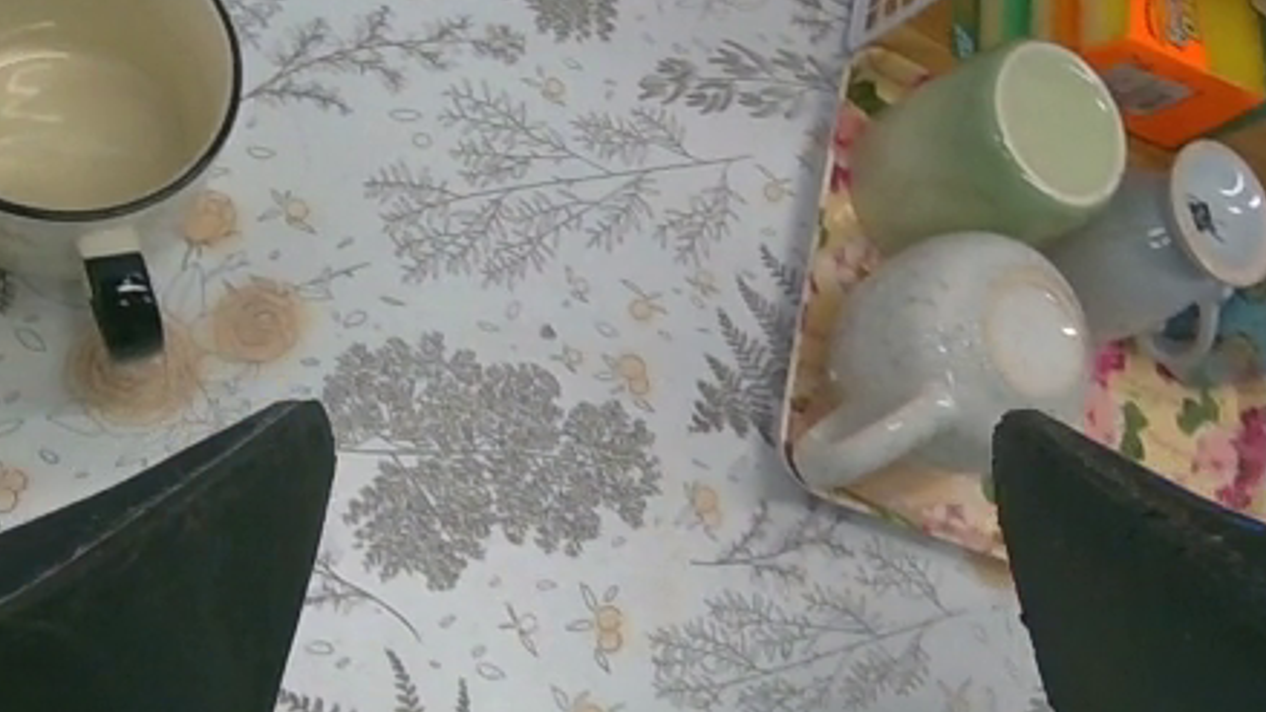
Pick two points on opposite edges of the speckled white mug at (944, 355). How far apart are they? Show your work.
Real size ≈ 10.0 cm
Endpoints: (830, 368), (1088, 339)
Apparent size = √((1088 - 830)² + (368 - 339)²) = 260 px
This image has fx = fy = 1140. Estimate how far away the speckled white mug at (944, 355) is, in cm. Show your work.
Depth = focal length · real size / apparent size = 1140 · 10.0 / 260 = 43.8 cm
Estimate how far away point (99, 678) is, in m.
0.091
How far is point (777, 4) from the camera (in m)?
0.524
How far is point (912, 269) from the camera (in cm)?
43.5
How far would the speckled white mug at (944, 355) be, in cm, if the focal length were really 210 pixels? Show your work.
Depth = focal length · real size / apparent size = 210 · 10.0 / 260 = 8.1 cm
